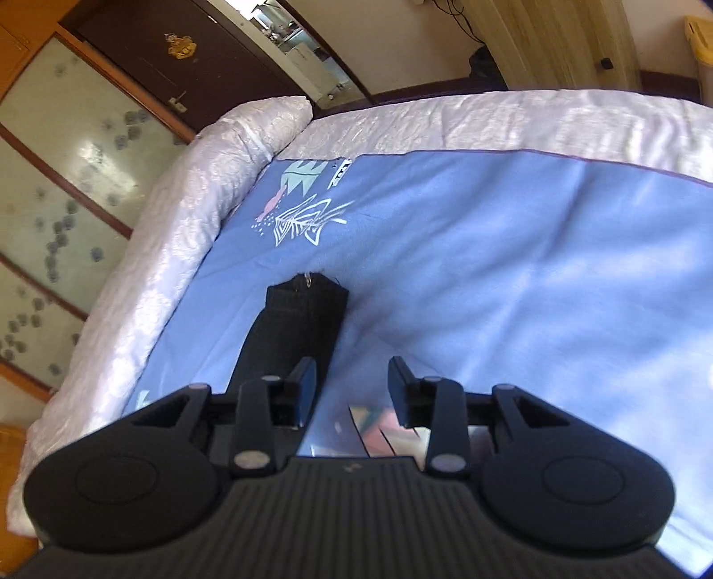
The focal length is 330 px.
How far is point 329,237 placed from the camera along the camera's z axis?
0.395 m

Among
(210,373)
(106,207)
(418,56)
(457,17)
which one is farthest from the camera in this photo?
(106,207)

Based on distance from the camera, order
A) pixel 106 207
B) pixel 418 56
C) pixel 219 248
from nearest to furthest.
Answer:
1. pixel 219 248
2. pixel 418 56
3. pixel 106 207

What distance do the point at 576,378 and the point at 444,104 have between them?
38.5cm

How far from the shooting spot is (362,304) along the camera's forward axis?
0.990ft

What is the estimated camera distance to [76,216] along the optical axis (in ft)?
4.504

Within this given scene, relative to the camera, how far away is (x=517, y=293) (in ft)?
0.684

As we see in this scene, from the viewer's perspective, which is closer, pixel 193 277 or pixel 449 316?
pixel 449 316

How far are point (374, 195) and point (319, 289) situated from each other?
13.6 centimetres

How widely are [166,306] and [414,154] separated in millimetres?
583

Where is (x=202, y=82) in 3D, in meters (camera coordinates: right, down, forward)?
(-0.947, -1.276, 1.664)

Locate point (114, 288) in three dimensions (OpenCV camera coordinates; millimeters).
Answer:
(-790, 12, 902)

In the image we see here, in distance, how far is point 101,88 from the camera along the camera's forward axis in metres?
1.199

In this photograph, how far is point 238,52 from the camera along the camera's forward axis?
176.4 centimetres

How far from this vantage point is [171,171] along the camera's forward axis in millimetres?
1018

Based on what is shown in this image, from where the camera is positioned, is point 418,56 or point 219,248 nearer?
point 219,248

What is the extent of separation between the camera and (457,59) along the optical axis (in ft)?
3.645

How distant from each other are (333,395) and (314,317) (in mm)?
75

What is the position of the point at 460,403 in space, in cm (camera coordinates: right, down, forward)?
(2.8, 3.1, 8.0)

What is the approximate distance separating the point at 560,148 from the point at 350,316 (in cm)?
24.8

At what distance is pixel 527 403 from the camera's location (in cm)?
7.8

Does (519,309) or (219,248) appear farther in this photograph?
(219,248)

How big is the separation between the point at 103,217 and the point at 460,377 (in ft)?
6.558
